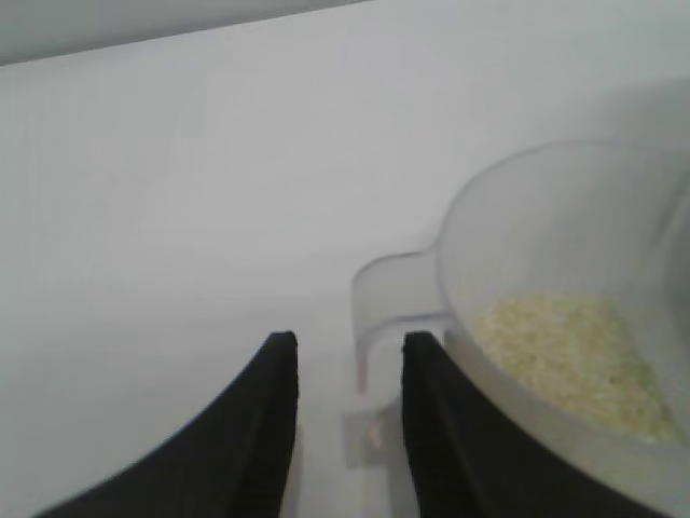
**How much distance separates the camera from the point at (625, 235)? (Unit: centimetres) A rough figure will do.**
I'd estimate 21 cm.

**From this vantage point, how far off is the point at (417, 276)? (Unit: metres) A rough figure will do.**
I'd estimate 0.21 m.

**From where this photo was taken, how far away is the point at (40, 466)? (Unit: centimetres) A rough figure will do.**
Depth: 17 cm.

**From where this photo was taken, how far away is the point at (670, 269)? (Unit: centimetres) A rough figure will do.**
Looks like 20 cm.

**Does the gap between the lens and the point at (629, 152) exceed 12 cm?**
Yes.

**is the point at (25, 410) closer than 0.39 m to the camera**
Yes.

